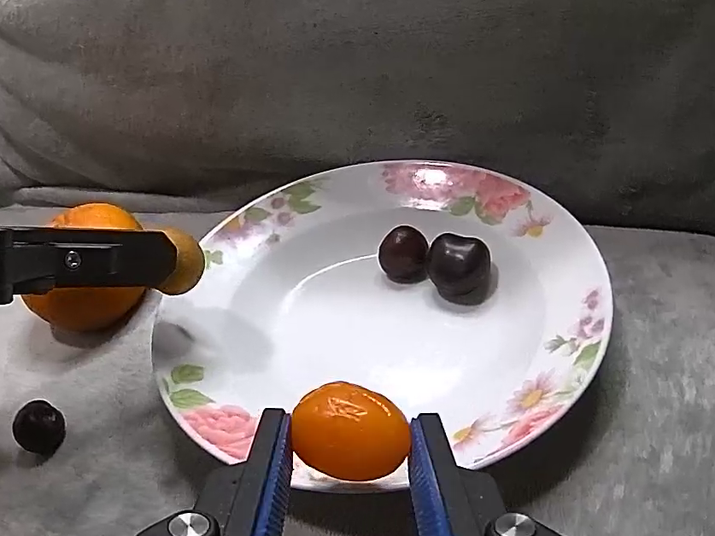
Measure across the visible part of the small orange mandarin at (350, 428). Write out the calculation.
Actual size ≈ 2.3 cm
Endpoints: (350, 383), (350, 481)
Apparent size = 481 − 383 = 98 px
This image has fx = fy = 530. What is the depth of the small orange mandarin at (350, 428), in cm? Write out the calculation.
Distance = focal length × actual size ÷ apparent size = 530 × 2.3 ÷ 98 = 12.4 cm
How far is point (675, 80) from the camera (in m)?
0.19
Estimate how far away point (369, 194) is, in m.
0.26
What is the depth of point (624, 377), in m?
0.18
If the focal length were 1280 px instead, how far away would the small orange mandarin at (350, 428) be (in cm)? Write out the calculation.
Distance = focal length × actual size ÷ apparent size = 1280 × 2.3 ÷ 98 = 30.0 cm
